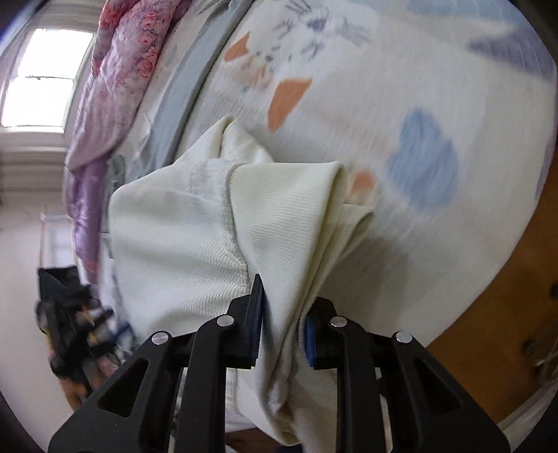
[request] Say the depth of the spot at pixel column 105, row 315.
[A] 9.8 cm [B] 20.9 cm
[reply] [B]
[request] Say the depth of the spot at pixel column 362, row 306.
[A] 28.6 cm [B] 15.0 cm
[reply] [B]
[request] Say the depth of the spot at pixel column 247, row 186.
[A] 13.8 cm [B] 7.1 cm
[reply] [A]
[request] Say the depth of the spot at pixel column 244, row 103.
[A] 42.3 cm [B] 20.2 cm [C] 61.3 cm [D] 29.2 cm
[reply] [B]
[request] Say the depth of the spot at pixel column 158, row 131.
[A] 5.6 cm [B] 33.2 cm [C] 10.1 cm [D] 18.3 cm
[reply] [B]
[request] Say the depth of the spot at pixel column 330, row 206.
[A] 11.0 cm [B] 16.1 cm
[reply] [A]
